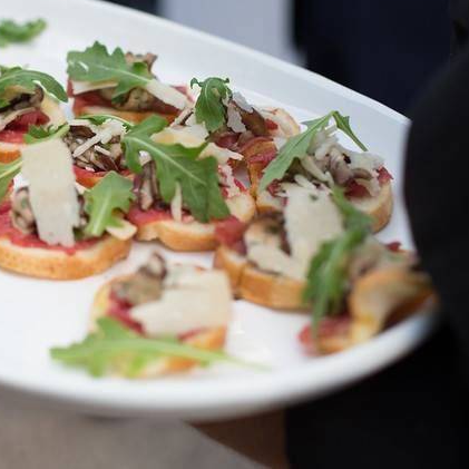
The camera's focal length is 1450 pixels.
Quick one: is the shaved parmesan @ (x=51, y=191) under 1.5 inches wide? Yes.
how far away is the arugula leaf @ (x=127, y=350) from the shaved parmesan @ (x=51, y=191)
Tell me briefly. approx 4.0 inches
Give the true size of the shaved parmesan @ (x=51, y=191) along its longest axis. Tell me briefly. Approximately 1.7 inches.
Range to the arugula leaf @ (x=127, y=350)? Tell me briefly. 20.5 inches, roughly.
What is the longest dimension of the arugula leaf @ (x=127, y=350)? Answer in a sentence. It's about 2.6 inches long.
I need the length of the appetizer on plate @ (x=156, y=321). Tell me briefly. Somewhere around 2.7 inches.
